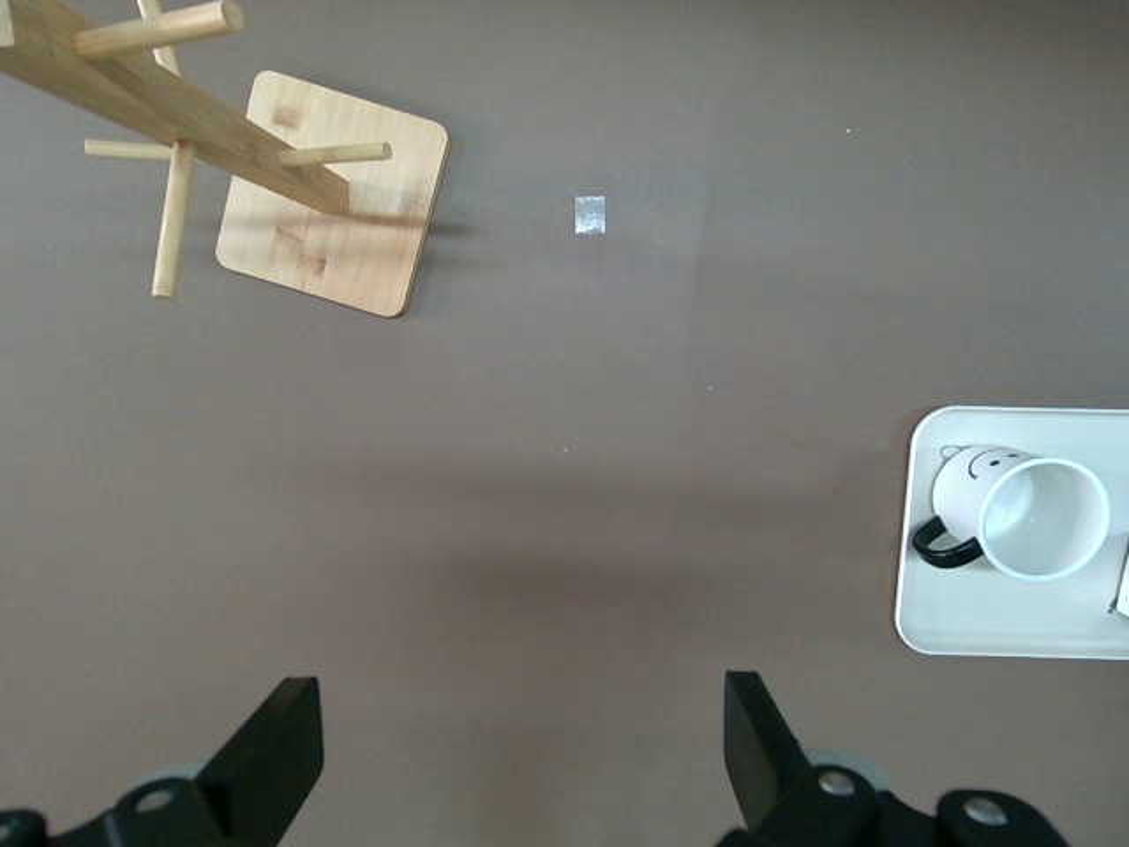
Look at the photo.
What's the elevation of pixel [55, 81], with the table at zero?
30.6 cm

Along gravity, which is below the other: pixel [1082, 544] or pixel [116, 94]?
pixel [1082, 544]

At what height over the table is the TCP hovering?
42.2 cm

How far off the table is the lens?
57.5 cm

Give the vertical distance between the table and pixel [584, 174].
0.0 cm

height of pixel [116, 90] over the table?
28.9 cm

